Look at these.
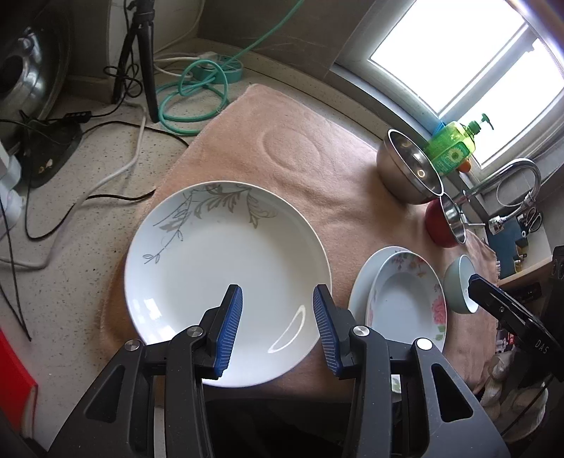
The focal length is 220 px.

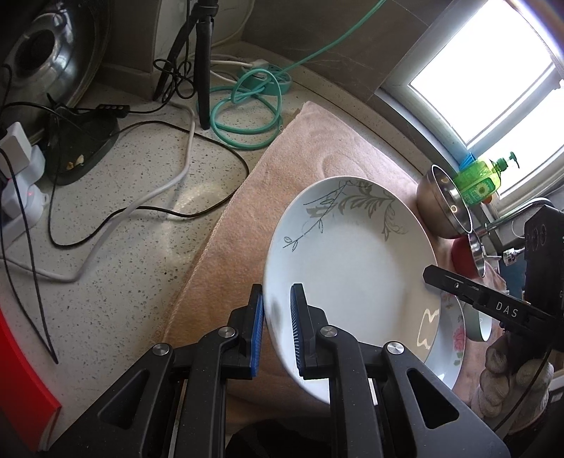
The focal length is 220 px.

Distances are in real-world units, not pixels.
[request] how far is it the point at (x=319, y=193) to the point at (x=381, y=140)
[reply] Estimated: 0.447 metres.
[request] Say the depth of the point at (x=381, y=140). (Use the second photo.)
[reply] The depth is 0.472 metres.
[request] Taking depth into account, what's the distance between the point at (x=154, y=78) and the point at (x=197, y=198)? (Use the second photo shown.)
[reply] My estimate is 0.227 metres.
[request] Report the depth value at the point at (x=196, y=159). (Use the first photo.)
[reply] 0.226 metres, roughly.
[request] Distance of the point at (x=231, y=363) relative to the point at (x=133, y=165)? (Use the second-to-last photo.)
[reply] Approximately 0.261 metres.
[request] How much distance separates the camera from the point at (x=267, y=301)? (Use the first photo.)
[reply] Somewhere near 0.195 metres.
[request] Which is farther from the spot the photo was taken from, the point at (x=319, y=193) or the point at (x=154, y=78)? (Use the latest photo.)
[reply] My answer is the point at (x=154, y=78).
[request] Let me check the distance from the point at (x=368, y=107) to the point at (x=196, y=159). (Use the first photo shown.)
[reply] approx 0.456 metres
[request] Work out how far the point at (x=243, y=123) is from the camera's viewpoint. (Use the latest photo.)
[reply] Looks like 0.309 metres.
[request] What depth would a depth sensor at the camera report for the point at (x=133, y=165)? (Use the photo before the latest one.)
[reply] 0.228 metres, roughly.
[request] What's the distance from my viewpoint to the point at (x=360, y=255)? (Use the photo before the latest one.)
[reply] That's 0.261 metres.
